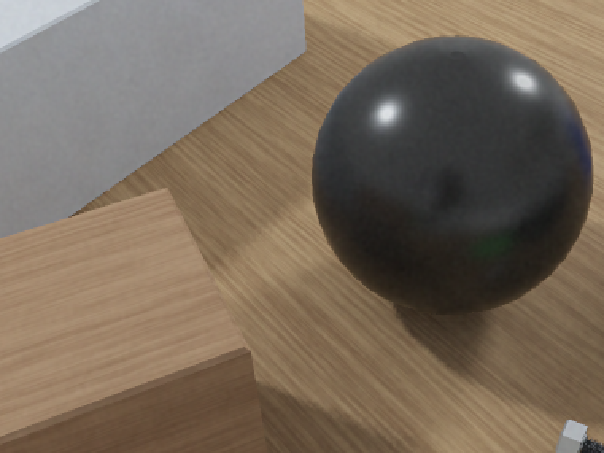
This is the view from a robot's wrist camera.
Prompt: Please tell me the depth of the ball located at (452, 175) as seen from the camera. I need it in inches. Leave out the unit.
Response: 6.7

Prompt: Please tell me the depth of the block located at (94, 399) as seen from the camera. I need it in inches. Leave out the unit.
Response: 5.2

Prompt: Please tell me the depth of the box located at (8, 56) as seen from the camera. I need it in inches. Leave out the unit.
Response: 8.5

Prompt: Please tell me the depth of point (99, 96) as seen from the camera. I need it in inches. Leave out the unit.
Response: 9.6

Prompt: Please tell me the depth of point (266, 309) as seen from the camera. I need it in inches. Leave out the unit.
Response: 8.7

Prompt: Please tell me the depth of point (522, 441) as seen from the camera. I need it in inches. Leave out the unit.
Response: 7.3

